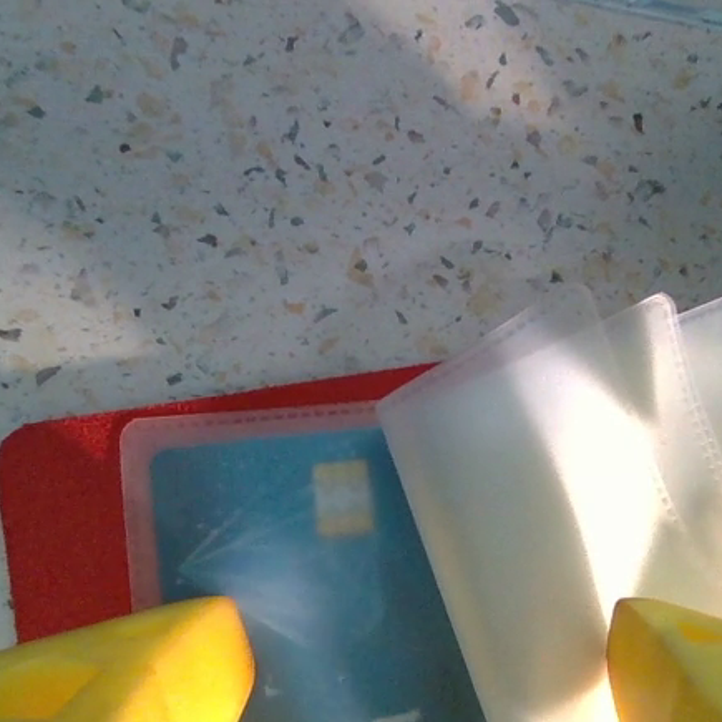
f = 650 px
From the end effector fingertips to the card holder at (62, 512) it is 2 in.
